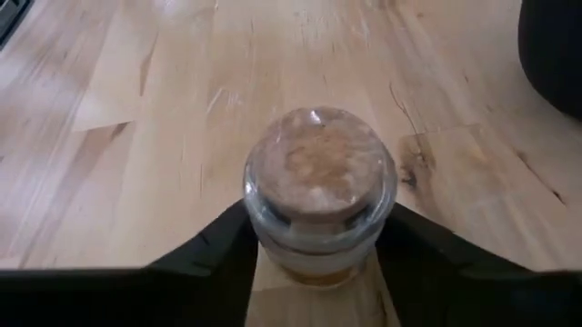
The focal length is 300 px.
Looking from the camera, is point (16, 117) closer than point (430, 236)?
No

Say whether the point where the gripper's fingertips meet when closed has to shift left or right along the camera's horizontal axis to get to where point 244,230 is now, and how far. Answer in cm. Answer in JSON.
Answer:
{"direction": "left", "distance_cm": 2.3}

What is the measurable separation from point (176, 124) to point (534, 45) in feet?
0.56

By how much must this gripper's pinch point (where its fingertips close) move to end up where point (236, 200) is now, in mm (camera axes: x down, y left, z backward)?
(-2, 35, -26)

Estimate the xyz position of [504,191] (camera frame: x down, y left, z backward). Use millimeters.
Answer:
(11, -86, -117)

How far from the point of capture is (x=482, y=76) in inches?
5.81

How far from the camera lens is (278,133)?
78 mm

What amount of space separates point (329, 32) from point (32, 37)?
0.25 meters

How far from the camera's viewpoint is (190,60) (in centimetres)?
19.3

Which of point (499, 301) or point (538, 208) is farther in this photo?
point (538, 208)

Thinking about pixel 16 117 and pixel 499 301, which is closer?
pixel 499 301

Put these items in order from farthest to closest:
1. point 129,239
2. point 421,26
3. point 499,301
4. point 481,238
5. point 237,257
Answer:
point 421,26 > point 129,239 > point 481,238 > point 237,257 > point 499,301

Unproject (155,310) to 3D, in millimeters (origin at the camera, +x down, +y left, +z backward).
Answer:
(18, 17, -37)

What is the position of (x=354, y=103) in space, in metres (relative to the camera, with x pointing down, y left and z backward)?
(-0.032, -0.034, -0.153)

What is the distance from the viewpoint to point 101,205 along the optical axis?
14.6 centimetres

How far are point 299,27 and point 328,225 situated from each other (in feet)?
0.52

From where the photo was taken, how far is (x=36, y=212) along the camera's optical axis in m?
0.15

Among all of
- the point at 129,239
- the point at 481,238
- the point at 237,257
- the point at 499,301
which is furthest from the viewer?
the point at 129,239

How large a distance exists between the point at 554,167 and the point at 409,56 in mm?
86

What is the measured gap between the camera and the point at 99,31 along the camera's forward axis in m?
0.23

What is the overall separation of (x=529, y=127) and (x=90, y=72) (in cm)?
26.3

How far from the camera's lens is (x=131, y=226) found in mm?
137

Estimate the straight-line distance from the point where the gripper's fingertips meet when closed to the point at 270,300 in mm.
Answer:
37

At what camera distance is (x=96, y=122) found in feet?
0.58

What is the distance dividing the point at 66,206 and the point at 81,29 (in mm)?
168

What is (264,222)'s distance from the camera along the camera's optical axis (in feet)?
0.25

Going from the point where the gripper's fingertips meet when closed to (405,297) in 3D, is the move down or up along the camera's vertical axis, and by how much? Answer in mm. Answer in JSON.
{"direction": "down", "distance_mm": 19}
